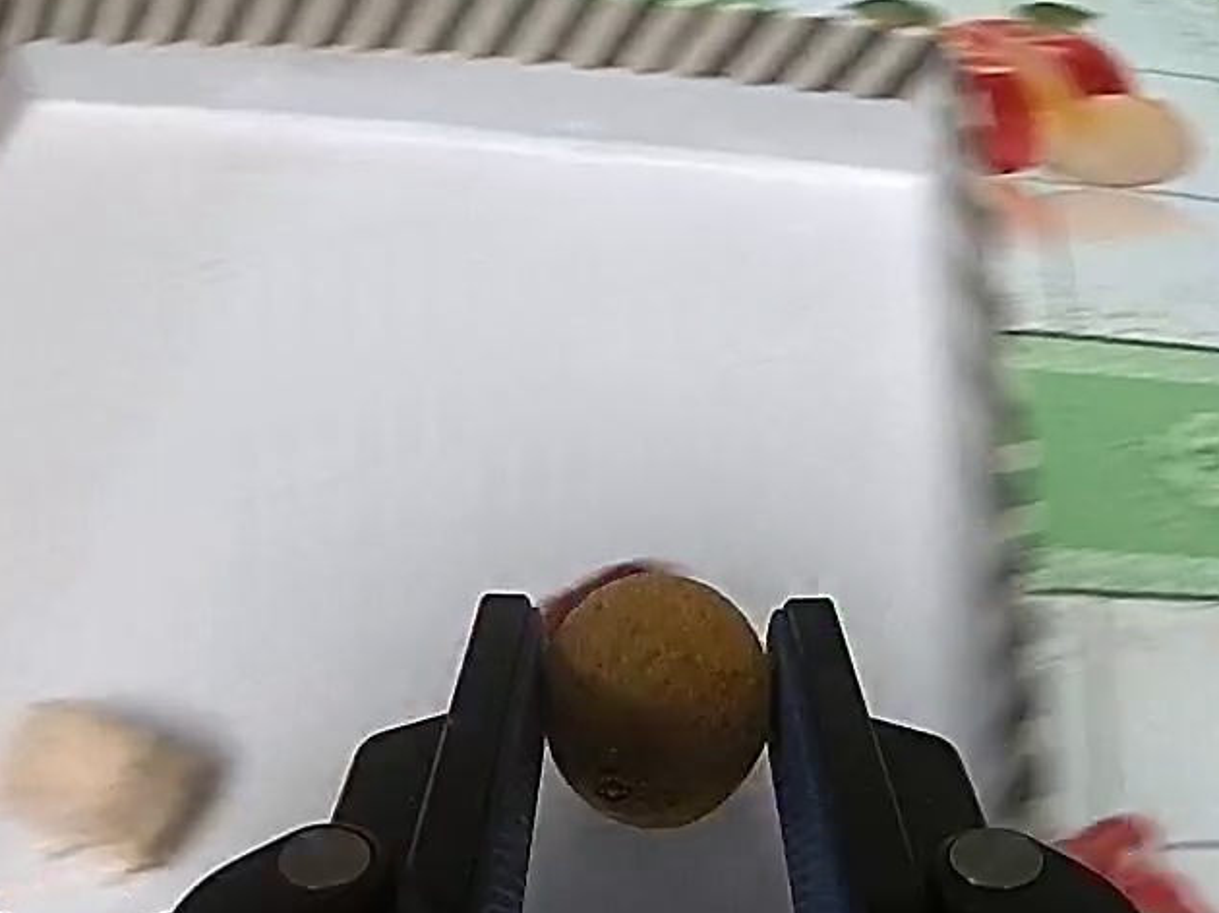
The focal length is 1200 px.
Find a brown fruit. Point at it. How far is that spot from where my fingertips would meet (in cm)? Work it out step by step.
Where the fingertips would meet: pixel (648, 667), depth ≈ 13.1 cm
Brown fruit: pixel (658, 676), depth ≈ 11.1 cm
Forward = object depth - fingertip depth = 11.1 - 13.1 = -2.0 cm
Right of the fingertips ≈ 0.1 cm
Down from the fingertips ≈ -0.4 cm
Total distance = √(forward² + right² + down²) = √((-2.0)² + 0.1² + (-0.4)²) = 2.0 cm
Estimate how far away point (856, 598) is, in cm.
19.3
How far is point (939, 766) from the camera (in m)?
0.092
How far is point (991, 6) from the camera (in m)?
0.311
